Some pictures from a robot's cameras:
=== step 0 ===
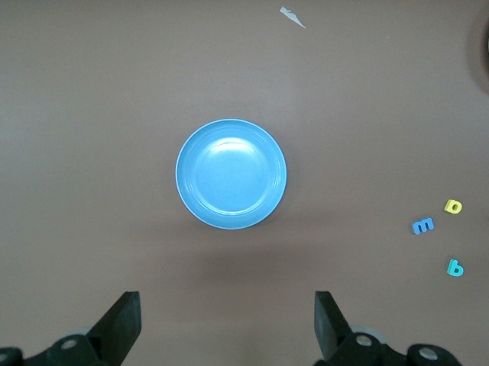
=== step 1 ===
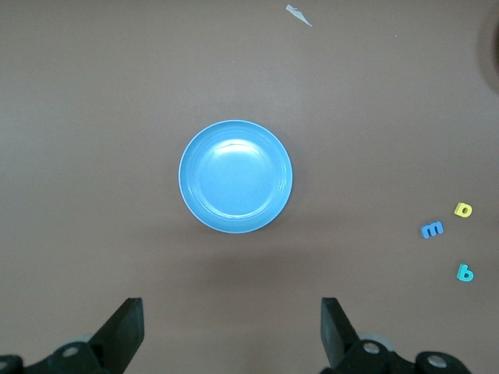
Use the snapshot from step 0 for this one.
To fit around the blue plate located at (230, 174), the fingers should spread 0.199 metres.
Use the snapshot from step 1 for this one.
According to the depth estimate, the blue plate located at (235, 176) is 0.544 metres from the camera.
